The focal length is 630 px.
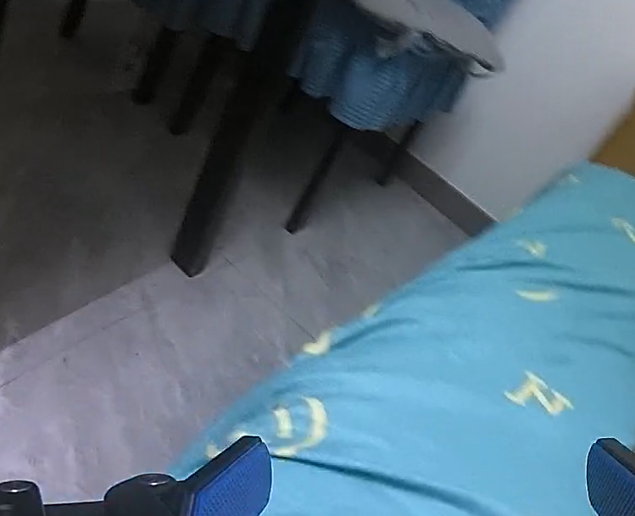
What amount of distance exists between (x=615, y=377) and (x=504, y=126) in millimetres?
895

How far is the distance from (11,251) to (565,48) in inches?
41.95

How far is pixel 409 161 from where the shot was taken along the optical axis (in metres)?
1.421

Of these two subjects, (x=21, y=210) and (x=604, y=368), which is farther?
(x=21, y=210)

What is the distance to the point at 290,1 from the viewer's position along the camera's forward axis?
0.700m

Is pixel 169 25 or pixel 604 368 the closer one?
pixel 604 368

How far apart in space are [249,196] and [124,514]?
42.27 inches

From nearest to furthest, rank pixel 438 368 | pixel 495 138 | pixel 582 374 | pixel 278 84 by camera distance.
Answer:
pixel 438 368
pixel 582 374
pixel 278 84
pixel 495 138

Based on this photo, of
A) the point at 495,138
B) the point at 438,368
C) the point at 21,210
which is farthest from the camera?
the point at 495,138

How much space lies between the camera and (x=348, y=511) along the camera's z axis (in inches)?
11.86

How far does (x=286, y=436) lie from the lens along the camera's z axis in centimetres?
34.1

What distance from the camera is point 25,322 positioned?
74.6 cm

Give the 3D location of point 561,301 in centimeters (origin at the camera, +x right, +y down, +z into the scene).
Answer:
(21.8, 3.8, 53.6)

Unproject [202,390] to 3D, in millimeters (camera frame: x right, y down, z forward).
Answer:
(-152, 167, 794)

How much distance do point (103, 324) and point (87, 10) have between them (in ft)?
3.169

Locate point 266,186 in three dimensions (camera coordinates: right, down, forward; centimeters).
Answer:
(-9.8, -13.4, 119.0)

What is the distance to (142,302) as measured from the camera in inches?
33.75

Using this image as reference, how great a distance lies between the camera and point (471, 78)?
129.5cm

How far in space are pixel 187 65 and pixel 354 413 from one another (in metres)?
1.178

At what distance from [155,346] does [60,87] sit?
633 mm

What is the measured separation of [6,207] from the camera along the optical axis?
867 millimetres

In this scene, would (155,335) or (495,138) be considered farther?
(495,138)

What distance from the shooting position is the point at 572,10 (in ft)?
3.692
